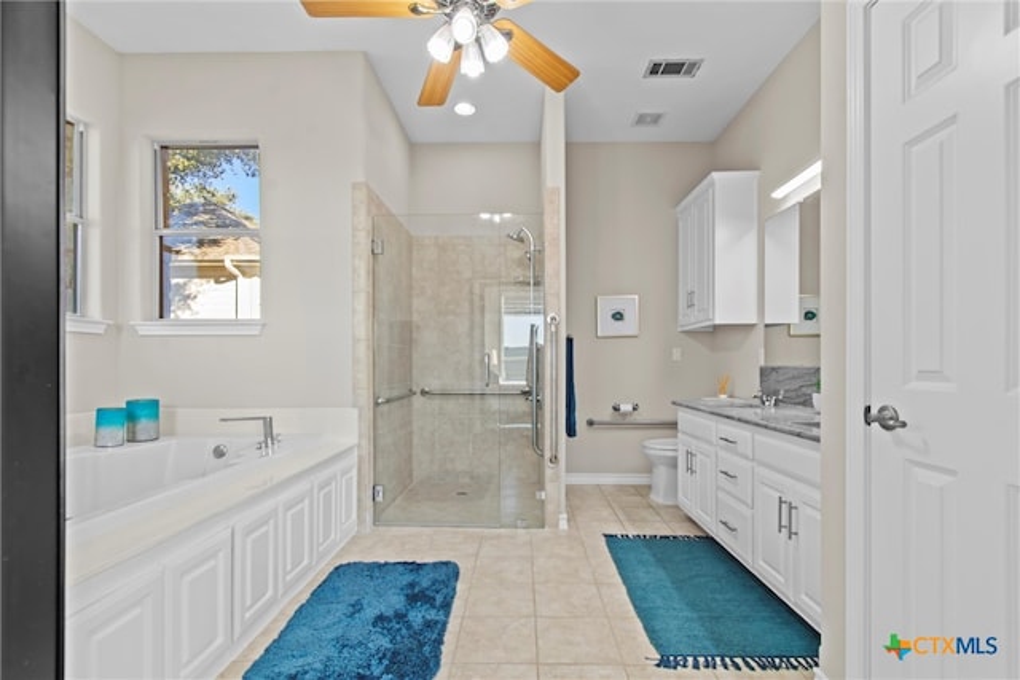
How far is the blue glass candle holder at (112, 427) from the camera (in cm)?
270.2
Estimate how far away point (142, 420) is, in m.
2.895
